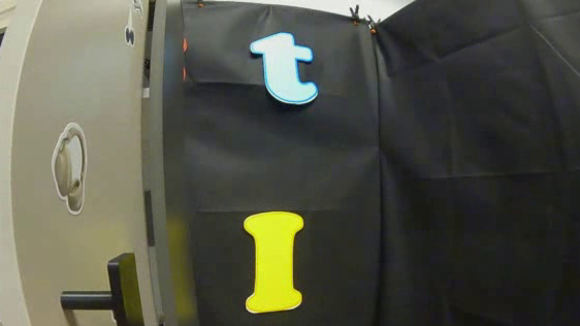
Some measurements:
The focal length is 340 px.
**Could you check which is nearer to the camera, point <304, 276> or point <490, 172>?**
point <490, 172>

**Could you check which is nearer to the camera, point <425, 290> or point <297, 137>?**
point <425, 290>

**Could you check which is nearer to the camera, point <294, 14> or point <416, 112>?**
point <416, 112>

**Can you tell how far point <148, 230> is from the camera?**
34 cm

